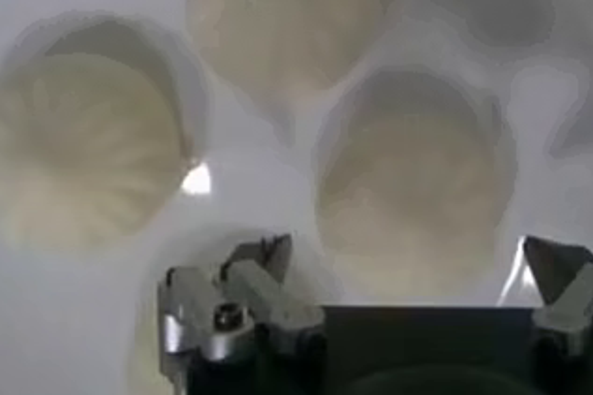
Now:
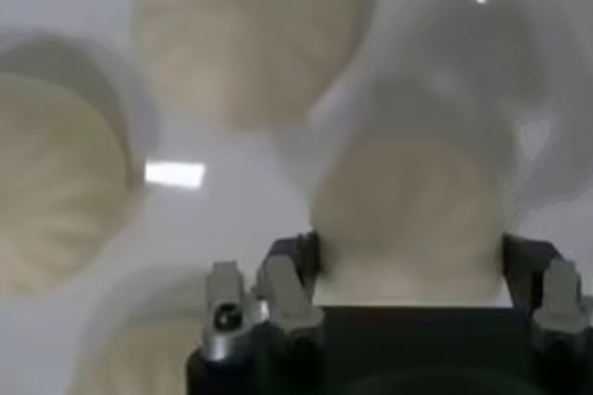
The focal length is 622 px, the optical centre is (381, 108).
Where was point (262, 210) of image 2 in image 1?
[300, 172]
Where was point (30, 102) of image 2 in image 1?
[98, 76]
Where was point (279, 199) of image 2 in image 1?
[314, 162]
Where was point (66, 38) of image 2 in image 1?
[124, 20]
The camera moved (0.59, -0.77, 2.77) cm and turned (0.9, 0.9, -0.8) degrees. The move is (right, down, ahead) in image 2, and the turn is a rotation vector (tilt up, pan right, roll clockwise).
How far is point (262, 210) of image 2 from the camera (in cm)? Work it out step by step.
Same point in image 1: (300, 172)
Lens distortion: small
Without the rotation = (300, 172) rotated by (-0.9, -0.9, 0.8) degrees = (289, 181)
Shift in y = 181 - 210 = -29 px
Pixels from centre = 181 - 108 = 73 px
Depth = (focal length * move down - pixels from centre * move ahead) / shift = (622 * (-0.77) - 73 * 2.77) / (-29) = (-478.94 - 202.21) / (-29) = -681.15 / (-29) = 23.5 cm
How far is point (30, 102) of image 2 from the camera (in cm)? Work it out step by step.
Same point in image 1: (98, 76)
Lens distortion: small
Without the rotation = (98, 76) rotated by (-0.9, -0.9, 0.8) degrees = (87, 82)
Shift in x = 87 - 30 = 57 px
Pixels from centre = 87 - 381 = -294 px
Depth = (focal length * move right - pixels from centre * move ahead) / shift = (622 * 0.59 - (-294) * 2.77) / 57 = (366.98 - (-814.38)) / 57 = 1181.36 / 57 = 20.7 cm
